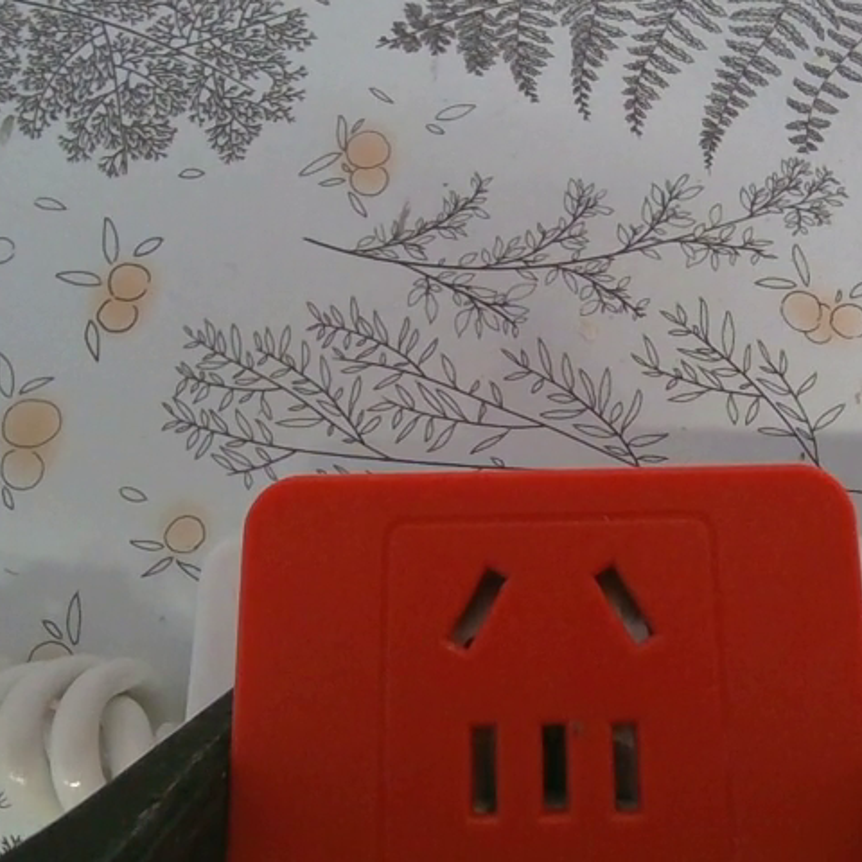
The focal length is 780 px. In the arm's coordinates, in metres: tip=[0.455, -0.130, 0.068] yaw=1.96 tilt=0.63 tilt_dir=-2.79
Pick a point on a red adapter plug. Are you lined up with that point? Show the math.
Red adapter plug: pixel (555, 650)
Going straight down, the gripper lands at: (555, 709)
Offset right in the picture ≈ 0.000 m
Offset up in the picture ≈ 0.010 m
Picture right, in the arm's axes = (cos(yaw), sin(yaw)) = (cos(1.96), sin(1.96)) = (-0.379, 0.925)
Picture up, in the arm's axes = (-sin(yaw), cos(yaw)) = (-0.925, -0.379)
Move = offset right · picture right + offset up · picture up = 0.000 · (-0.379, 0.925) + 0.010 · (-0.925, -0.379) = (-0.009, -0.004) m
New position = tip + move = (0.455, -0.130) + (-0.009, -0.004) = (0.446, -0.134) m
Length of the move = √((-0.009)² + (-0.004)²) = 0.010 m
Lined up (within 0.02 m)? 0.010 < 0.02, so yes
